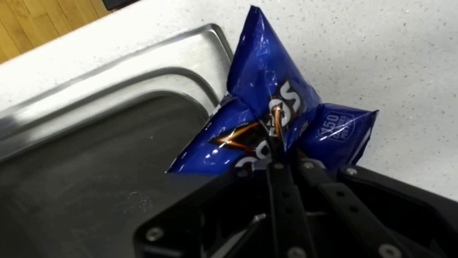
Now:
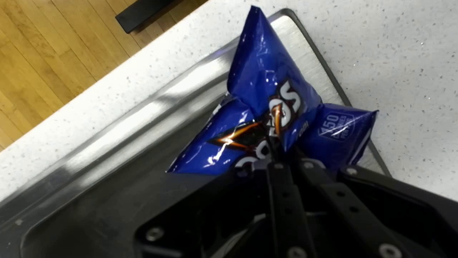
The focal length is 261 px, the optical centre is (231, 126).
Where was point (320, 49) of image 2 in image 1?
hidden
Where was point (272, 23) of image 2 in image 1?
[198, 34]
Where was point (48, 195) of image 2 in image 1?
out of view
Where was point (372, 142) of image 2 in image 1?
hidden
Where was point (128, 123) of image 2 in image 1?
[45, 102]
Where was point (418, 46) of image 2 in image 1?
[330, 83]
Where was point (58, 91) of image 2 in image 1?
hidden
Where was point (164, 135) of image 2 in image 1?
[82, 120]
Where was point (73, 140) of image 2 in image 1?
out of view
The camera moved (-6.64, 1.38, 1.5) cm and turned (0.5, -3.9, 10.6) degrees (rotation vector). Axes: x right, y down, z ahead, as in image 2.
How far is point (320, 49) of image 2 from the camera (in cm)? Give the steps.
Match in image 1: hidden, so can't triangulate
Estimated depth: about 24.8 cm
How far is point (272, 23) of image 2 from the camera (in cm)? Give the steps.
Match in image 1: (198, 34)
Lens distortion: small
Corrected for the turn = (198, 34) rotated by (-0.5, 3.9, -10.6) degrees = (200, 43)
Parallax in x = 200 - 272 = -72 px
Pixels from centre = 200 - 231 = -31 px
Depth = (focal length * move right - pixels from centre * move ahead) / parallax = (261 * (-6.64) - (-31) * 1.5) / (-72) = (-1733.04 - (-46.5)) / (-72) = -1686.54 / (-72) = 23.4 cm
